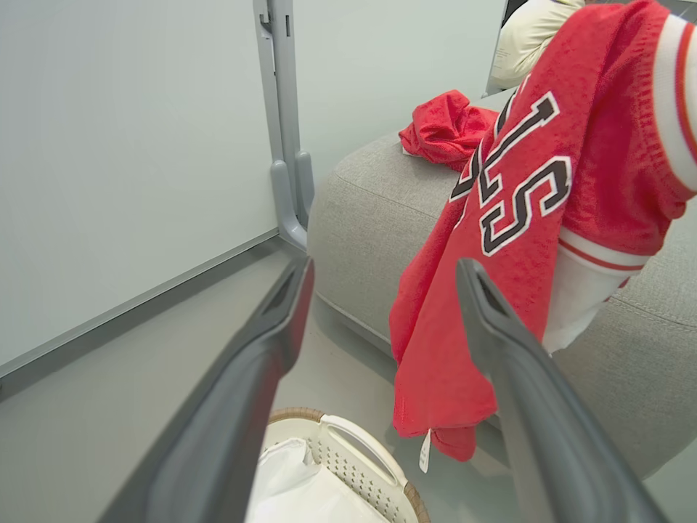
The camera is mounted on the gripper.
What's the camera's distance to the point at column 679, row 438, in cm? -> approx. 32.0 cm
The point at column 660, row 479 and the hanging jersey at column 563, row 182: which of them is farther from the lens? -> the point at column 660, row 479
